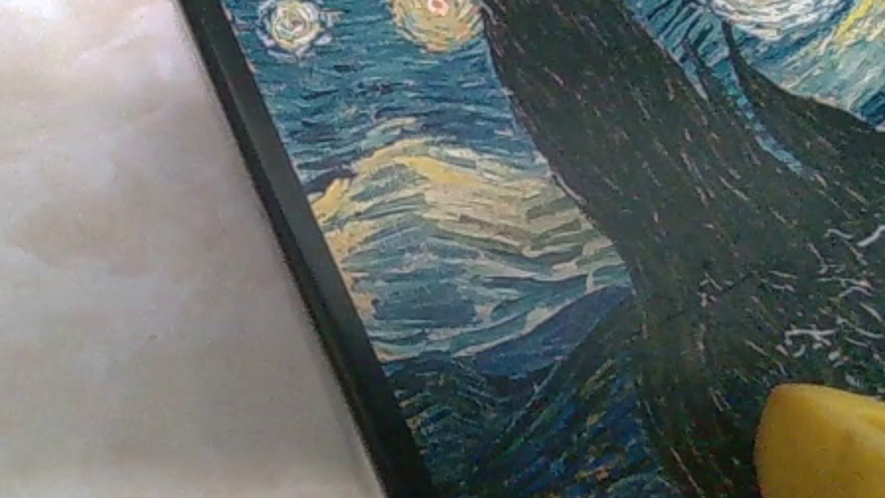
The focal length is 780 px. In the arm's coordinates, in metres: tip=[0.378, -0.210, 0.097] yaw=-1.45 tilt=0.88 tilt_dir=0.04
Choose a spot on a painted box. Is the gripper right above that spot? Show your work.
Painted box: pixel (571, 115)
Going straight down, the gripper lands at: (366, 424)
Offset right in the image ≈ 0.029 m
Offset up in the image ≈ 0.043 m
Image right, in the arm's axes = (cos(yaw), sin(yaw)) = (cos(-1.45), sin(-1.45)) = (0.121, -0.993)
Image up, in the arm's axes = (-sin(yaw), cos(yaw)) = (0.993, 0.121)
Move = offset right · image right + offset up · image up = 0.029 · (0.121, -0.993) + 0.043 · (0.993, 0.121) = (0.046, -0.024) m
New position = tip + move = (0.378, -0.210) + (0.046, -0.024) = (0.424, -0.234) m
Length of the move = √(0.046² + (-0.024)²) = 0.052 m
Lined up (within 0.02 m)? 0.052 ≥ 0.02, so no
